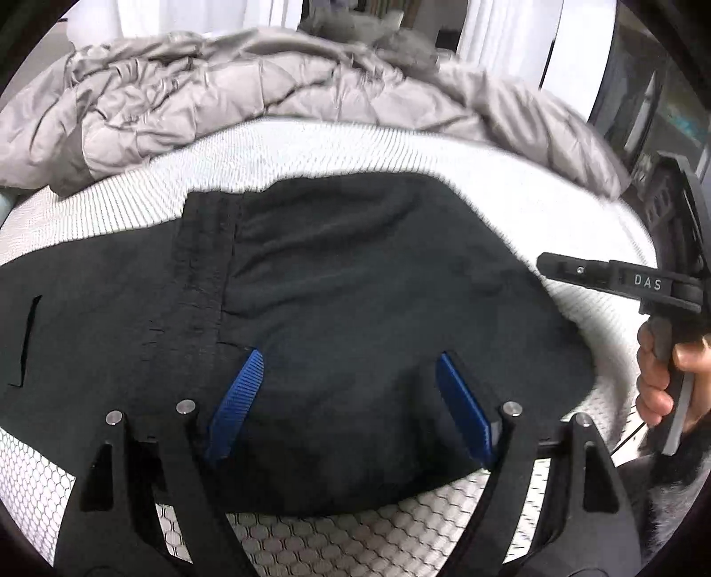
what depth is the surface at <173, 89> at Roughly 430 millimeters from the viewpoint.
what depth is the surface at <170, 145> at Roughly 412 millimeters from the viewpoint.
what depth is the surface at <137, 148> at Roughly 368 millimeters from the viewpoint.
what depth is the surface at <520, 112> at Roughly 471 millimeters from the viewpoint.
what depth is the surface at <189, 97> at Roughly 422 millimeters from the viewpoint.
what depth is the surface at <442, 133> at Roughly 546 millimeters from the viewpoint.
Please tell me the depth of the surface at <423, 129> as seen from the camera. 536 millimeters from the camera.
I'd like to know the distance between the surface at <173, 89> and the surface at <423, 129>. approx 606 millimeters
